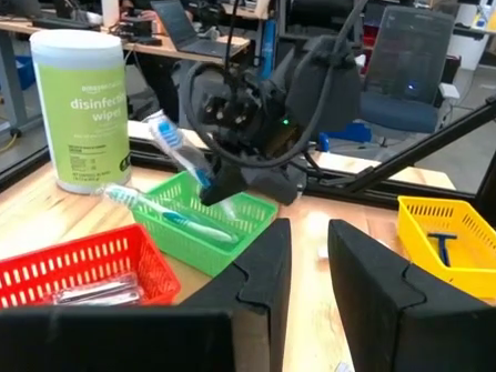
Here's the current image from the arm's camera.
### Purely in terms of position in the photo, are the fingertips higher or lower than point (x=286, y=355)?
In the photo, the fingertips appear higher than point (x=286, y=355).

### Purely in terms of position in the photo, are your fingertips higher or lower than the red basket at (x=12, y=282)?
The fingertips are higher in the photo.

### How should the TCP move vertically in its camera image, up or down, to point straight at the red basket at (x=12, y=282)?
Needs to go down.

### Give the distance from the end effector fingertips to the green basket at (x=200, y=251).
31.0 cm, roughly.

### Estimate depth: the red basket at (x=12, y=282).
Somewhere near 33.0 cm.

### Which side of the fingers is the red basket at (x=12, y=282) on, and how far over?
Approximately 25.7 cm left.

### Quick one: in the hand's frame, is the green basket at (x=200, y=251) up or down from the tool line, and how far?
It's 15.9 cm down.

